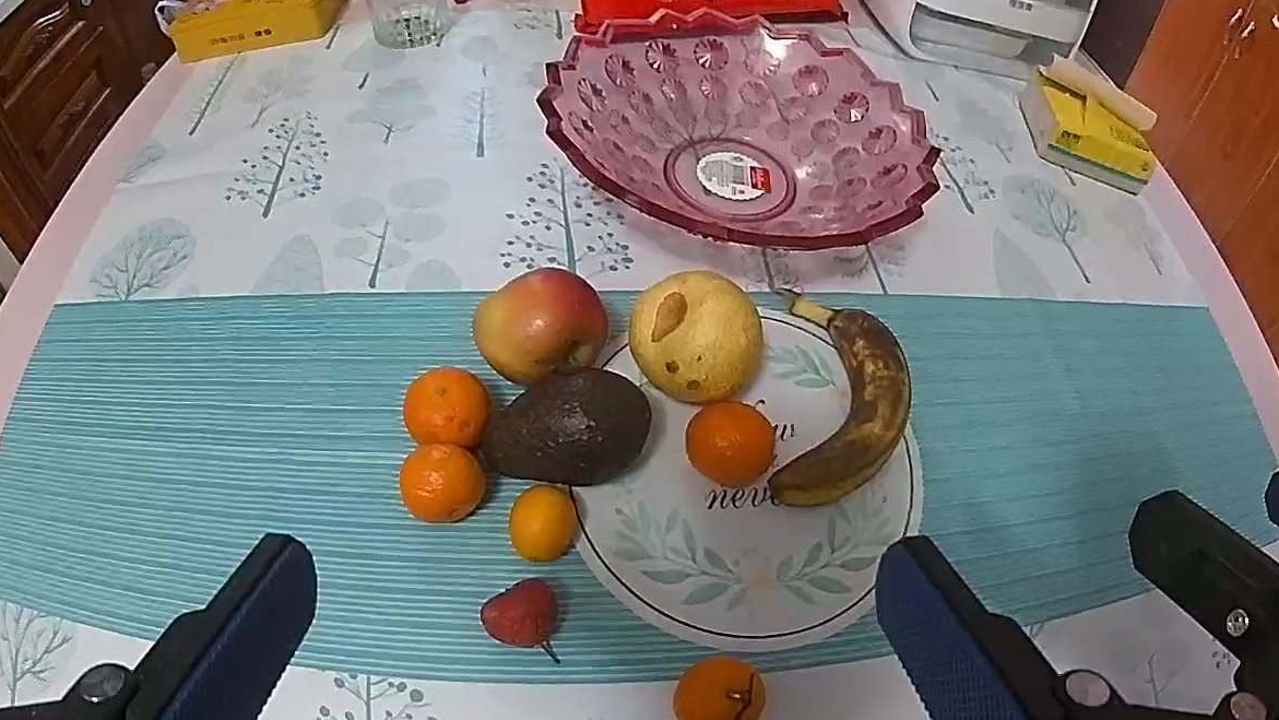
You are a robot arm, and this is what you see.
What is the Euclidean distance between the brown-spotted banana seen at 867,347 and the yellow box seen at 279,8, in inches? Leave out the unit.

24.8

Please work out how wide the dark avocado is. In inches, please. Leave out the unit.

2.9

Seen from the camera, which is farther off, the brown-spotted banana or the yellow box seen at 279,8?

yellow box

